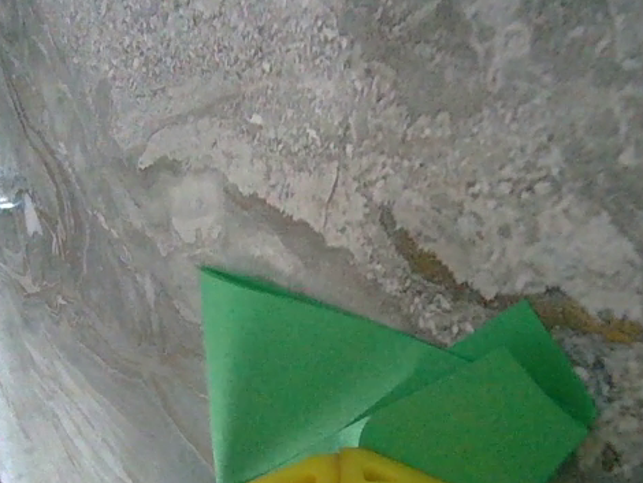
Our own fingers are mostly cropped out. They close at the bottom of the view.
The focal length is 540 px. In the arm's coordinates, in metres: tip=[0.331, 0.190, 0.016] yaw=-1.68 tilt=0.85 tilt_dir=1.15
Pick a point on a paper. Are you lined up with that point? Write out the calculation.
Paper: at (304, 374)
Going straight down, the gripper lands at: (353, 472)
Error right in the image ≈ -0.010 m
Error up in the image ≈ 0.017 m
Image right, in the arm's axes = (cos(yaw), sin(yaw)) = (cos(-1.68), sin(-1.68)) = (-0.109, -0.994)
Image up, in the arm's axes = (-sin(yaw), cos(yaw)) = (0.994, -0.109)
Move = error right × image right + error up × image up = -0.010 × (-0.109, -0.994) + 0.017 × (0.994, -0.109) = (0.018, 0.008) m
New position = tip + move = (0.331, 0.190) + (0.018, 0.008) = (0.349, 0.198) m
Distance to move = √(0.018² + 0.008²) = 0.01970 m
Lined up (within 0.02 m)? 0.01970 < 0.02, so yes
